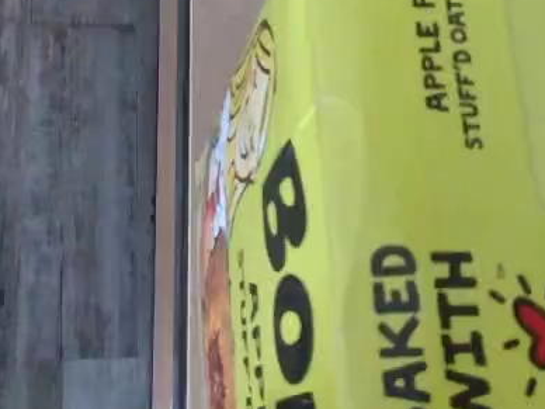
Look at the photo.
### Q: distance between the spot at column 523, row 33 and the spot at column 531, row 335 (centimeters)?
5.1 centimeters.

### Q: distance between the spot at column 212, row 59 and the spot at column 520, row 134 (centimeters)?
18.4 centimeters.

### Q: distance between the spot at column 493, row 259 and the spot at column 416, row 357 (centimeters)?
2.0 centimeters.

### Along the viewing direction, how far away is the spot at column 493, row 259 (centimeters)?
13.3 centimeters.

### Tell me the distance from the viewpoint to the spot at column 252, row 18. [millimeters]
314 millimeters.

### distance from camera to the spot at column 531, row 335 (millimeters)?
131 millimeters.

